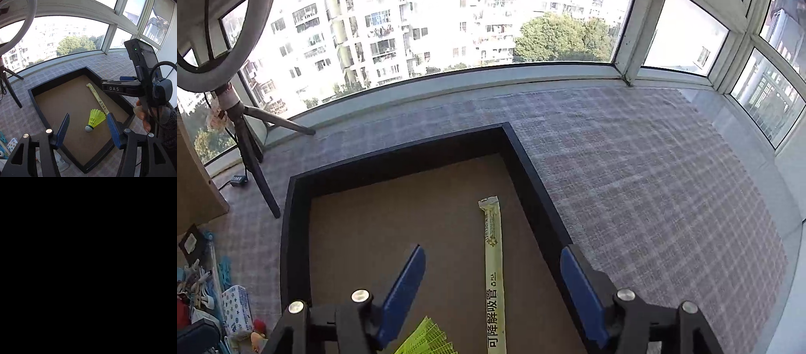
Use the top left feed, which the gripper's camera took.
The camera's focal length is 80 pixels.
Query: Find the distance between the yellow shuttlecock at (95, 119) and the camera. [cm]
Result: 26.1 cm from the camera.
Query: Find the distance between pixel (92, 128) and the camera. [cm]
Result: 25.4 cm from the camera.
Query: Find the distance between pixel (39, 60) and the camera. [cm]
Result: 42.0 cm from the camera.
Query: Find the distance between the long yellow wrapped straw at (98, 99) and the camera. [cm]
Result: 36.1 cm from the camera.
Query: Find the distance between pixel (120, 38) and the camera. [cm]
Result: 85.3 cm from the camera.
Query: Find the distance between pixel (32, 91) and the camera. [cm]
Result: 28.4 cm from the camera.
Query: What's the distance between pixel (120, 38) and the yellow shuttlecock at (95, 119)? [cm]
Result: Best guess: 100.7 cm.
